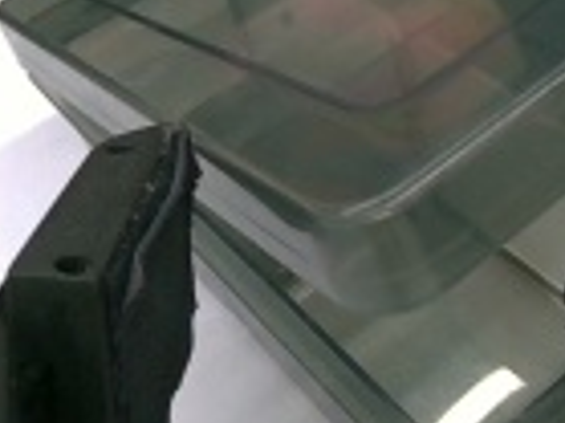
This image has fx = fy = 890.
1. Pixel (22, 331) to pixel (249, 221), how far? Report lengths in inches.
roughly 1.9 in
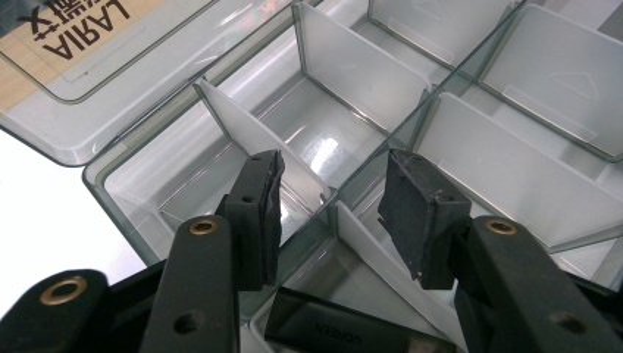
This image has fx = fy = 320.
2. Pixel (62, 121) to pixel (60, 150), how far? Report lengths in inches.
roughly 0.7 in
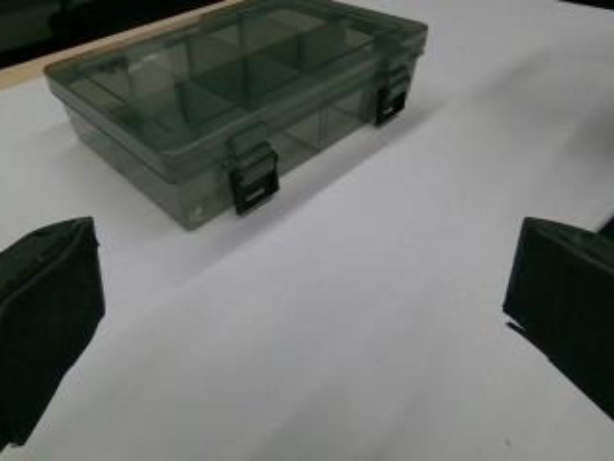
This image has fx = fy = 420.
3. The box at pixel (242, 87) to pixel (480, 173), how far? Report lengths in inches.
roughly 5.9 in
